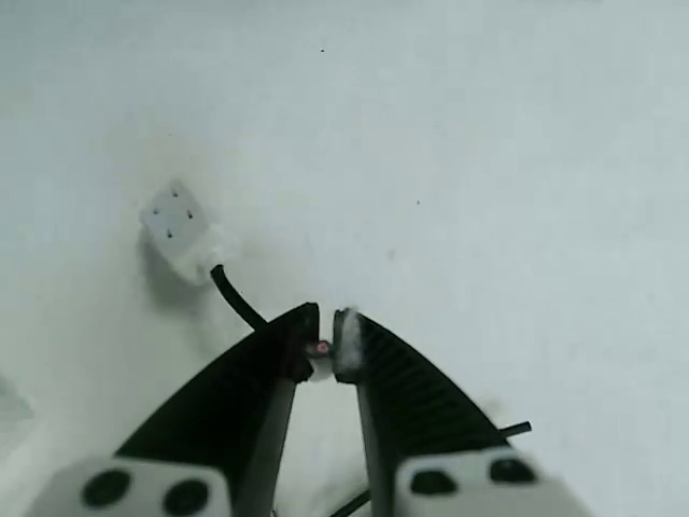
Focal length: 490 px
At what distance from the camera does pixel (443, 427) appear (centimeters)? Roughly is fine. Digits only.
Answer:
9
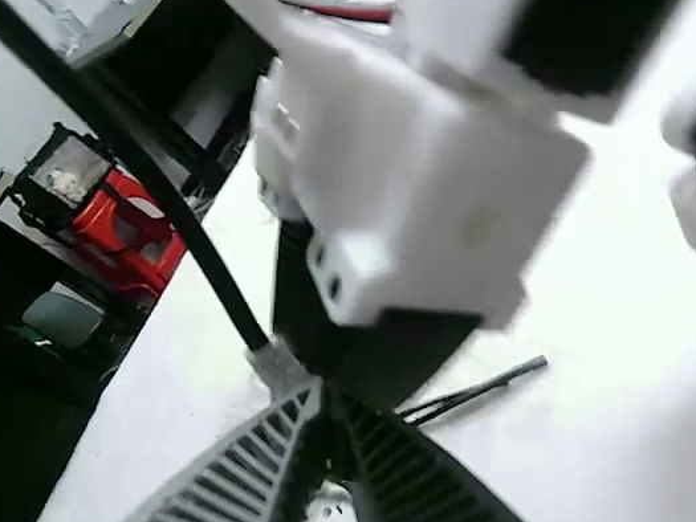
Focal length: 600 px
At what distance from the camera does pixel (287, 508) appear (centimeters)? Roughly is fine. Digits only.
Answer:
9
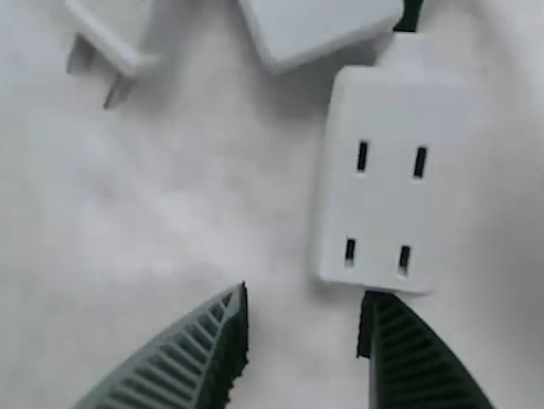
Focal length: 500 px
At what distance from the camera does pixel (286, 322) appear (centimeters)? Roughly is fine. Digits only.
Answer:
14
